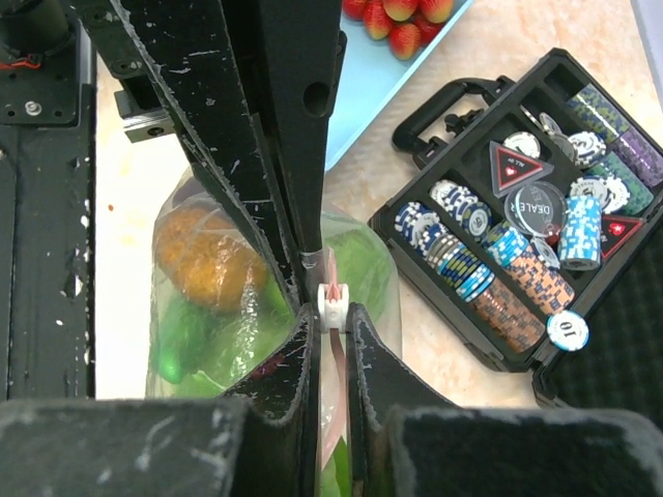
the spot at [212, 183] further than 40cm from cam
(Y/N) N
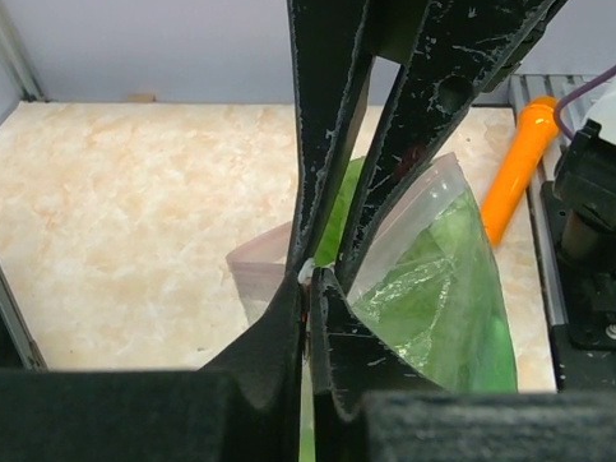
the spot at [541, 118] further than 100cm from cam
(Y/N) N
